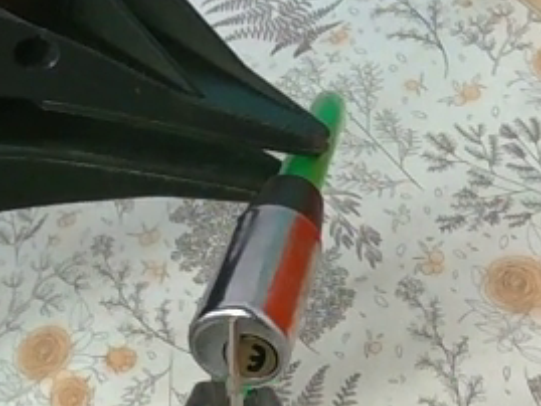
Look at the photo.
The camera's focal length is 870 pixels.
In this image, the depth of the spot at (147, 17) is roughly 23.5 centimeters.
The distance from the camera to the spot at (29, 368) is 55.6 centimeters.
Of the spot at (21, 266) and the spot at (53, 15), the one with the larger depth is the spot at (21, 266).
